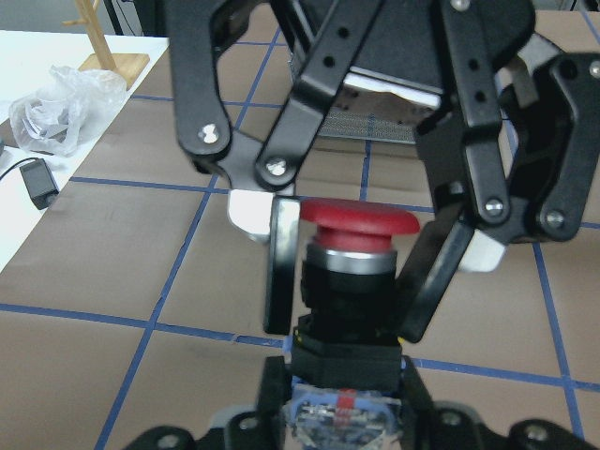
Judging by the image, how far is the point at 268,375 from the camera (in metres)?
0.143

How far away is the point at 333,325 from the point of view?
0.138 metres

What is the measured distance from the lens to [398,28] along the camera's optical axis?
0.132 m

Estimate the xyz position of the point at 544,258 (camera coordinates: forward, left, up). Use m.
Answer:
(0.574, -0.319, -0.042)

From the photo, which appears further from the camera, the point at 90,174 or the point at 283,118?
the point at 90,174

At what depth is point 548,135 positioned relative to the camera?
0.475 ft

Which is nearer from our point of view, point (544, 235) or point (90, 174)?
point (544, 235)

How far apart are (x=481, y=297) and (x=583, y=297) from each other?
0.409 ft

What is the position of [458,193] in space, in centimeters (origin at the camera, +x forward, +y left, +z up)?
(14.0, -5.0, 1.1)

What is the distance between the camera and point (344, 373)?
0.441ft

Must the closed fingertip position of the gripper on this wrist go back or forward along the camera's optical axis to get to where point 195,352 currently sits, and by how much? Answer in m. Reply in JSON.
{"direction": "forward", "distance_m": 0.346}

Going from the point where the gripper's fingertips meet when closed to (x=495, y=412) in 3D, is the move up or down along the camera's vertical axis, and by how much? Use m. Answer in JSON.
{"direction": "down", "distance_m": 0.136}

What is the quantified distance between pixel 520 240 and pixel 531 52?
6.3cm

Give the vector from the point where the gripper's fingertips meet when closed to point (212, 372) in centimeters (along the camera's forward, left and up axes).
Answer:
(32.9, 11.4, -10.7)

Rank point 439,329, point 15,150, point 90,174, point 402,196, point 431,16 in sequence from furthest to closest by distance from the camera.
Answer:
1. point 15,150
2. point 90,174
3. point 402,196
4. point 439,329
5. point 431,16

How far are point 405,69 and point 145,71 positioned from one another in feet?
3.422

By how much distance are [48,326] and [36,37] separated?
3.279ft

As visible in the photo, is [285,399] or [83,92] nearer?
[285,399]

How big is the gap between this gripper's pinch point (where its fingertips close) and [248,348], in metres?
0.364

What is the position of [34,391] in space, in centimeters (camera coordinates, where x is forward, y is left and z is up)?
(48.3, 29.9, -18.4)

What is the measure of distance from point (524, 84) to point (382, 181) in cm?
53.4

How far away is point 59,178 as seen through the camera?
78.5 cm

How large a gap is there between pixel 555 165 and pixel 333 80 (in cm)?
7.7

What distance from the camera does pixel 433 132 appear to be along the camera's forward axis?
14.7cm

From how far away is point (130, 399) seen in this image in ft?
1.548

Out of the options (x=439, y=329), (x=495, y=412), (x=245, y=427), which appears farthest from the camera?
(x=439, y=329)

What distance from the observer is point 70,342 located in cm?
52.0
